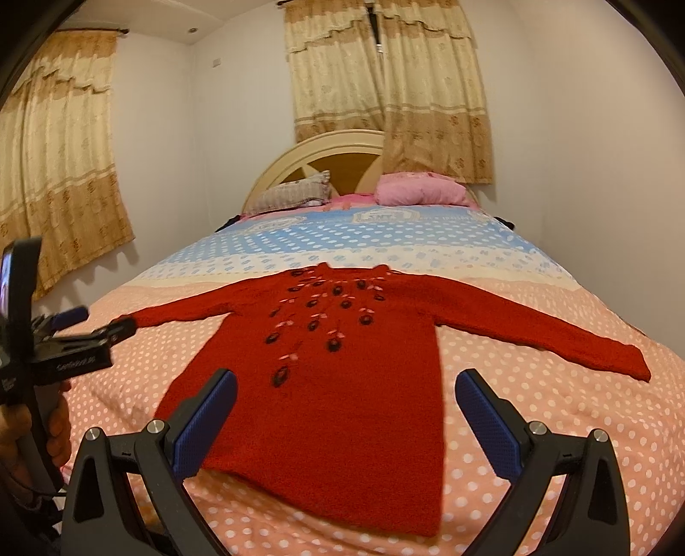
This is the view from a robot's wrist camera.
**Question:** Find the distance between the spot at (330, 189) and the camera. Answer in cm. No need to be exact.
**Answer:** 190

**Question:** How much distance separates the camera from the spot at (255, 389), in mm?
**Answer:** 296

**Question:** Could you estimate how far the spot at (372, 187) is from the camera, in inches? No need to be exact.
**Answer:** 73

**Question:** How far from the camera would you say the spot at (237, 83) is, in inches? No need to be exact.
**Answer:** 66

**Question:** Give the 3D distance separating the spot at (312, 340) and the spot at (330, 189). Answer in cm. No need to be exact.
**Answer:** 176

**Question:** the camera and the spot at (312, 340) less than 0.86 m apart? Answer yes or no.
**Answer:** yes

